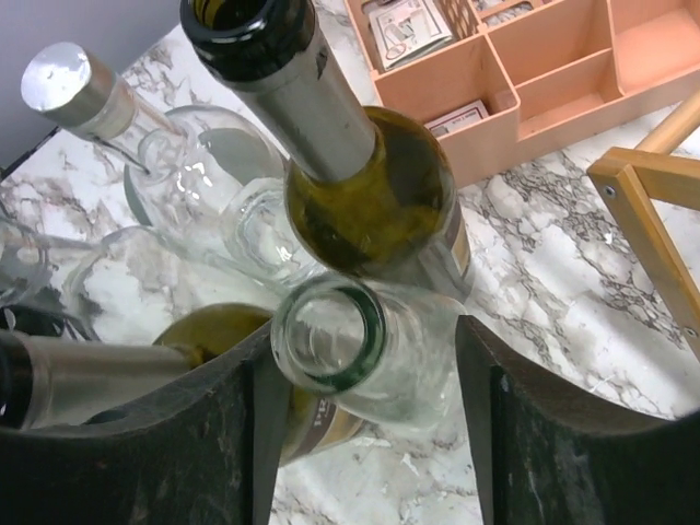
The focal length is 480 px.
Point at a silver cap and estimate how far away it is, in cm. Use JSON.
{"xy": [71, 84], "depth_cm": 18.7}
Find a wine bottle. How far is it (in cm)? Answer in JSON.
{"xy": [13, 380], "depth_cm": 10.0}
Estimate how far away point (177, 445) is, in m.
0.066
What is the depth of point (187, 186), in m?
0.256
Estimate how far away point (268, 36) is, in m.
0.101
